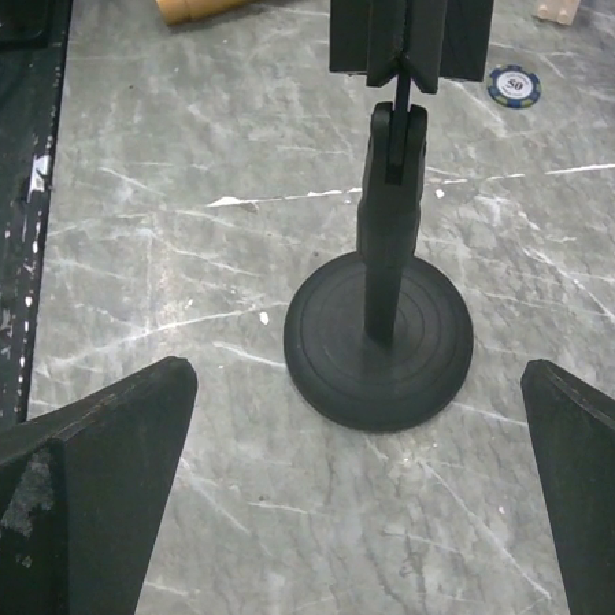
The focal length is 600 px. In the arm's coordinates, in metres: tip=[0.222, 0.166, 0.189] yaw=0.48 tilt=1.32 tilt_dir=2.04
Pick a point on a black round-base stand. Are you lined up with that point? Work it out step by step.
Black round-base stand: at (380, 386)
Where the gripper would land if it went straight down: (354, 488)
Error right in the image ≈ 0.014 m
Error up in the image ≈ 0.053 m
Image right, in the arm's axes = (cos(yaw), sin(yaw)) = (cos(0.48), sin(0.48)) = (0.887, 0.462)
Image up, in the arm's axes = (-sin(yaw), cos(yaw)) = (-0.462, 0.887)
Move = error right · image right + error up · image up = 0.014 · (0.887, 0.462) + 0.053 · (-0.462, 0.887) = (-0.012, 0.053) m
Goal = tip + move = (0.222, 0.166) + (-0.012, 0.053) = (0.210, 0.219) m
Length of the move = √((-0.012)² + 0.053²) = 0.054 m
Lined up (within 0.02 m)? 0.054 ≥ 0.02, so no
